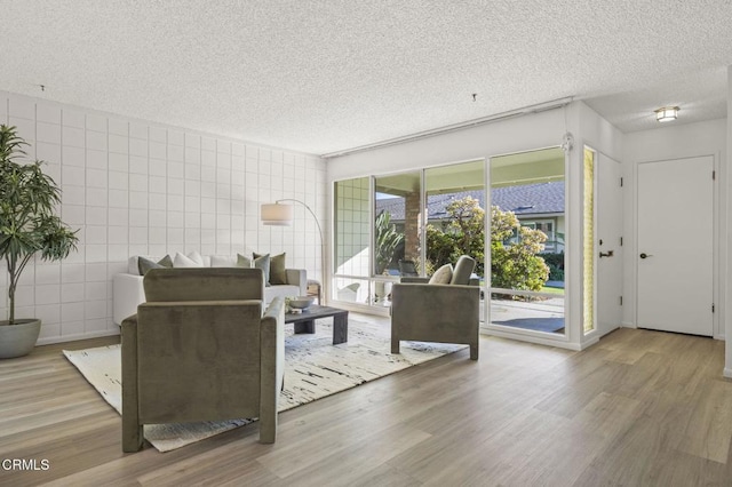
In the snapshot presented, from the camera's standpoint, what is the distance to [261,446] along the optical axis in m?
2.09

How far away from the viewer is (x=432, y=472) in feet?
6.10

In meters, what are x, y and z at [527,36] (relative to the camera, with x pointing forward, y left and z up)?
(2.79, -1.12, 1.43)

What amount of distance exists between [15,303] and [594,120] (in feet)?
20.8

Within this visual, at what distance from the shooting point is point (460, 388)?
9.67ft

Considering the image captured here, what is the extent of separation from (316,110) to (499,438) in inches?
141

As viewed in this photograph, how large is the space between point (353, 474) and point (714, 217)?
5106 mm

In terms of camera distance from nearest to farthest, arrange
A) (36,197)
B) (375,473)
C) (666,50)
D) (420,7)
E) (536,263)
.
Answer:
(375,473) < (420,7) < (666,50) < (36,197) < (536,263)

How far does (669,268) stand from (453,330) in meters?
3.24

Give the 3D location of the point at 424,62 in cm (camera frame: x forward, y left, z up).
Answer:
(322, -47, 144)

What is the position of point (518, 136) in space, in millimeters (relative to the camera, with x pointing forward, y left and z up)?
(4562, -1722, 1206)

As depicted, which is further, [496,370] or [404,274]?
[404,274]

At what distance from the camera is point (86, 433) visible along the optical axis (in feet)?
7.27

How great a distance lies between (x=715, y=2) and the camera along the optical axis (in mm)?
2377

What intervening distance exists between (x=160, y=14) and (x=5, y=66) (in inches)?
74.1

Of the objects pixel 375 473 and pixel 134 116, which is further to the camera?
pixel 134 116

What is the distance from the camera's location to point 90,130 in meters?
4.48

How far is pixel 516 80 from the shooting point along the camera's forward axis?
11.8 feet

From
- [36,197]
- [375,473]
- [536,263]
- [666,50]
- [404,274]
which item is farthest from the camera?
[404,274]

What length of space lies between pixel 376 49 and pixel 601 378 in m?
3.08

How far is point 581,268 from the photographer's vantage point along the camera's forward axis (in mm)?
4113

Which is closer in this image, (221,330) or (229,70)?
(221,330)

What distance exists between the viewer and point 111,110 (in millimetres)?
4484
